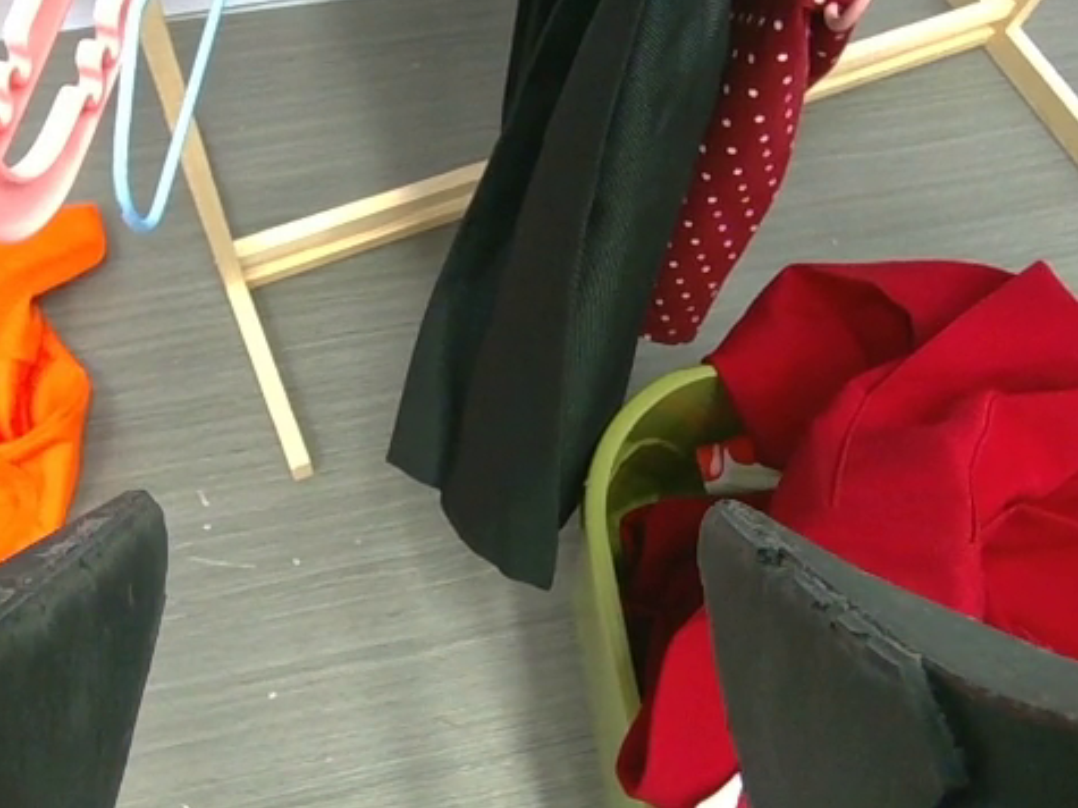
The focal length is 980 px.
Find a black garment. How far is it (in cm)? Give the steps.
Location: (536, 307)
Endpoints: (489, 161), (678, 209)
Size in pixels = √((678 − 489)² + (209 − 161)²) = 195 px
True size ≈ 6.6 cm
Depth = focal length × true size ÷ size in pixels = 980 × 6.6 ÷ 195 = 33.2 cm
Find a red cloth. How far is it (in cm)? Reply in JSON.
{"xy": [979, 414], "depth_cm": 34.0}
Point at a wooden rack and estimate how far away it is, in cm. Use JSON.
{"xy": [264, 257], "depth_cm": 61.4}
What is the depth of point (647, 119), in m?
0.277
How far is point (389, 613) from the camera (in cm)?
55.1
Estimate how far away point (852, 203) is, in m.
0.677
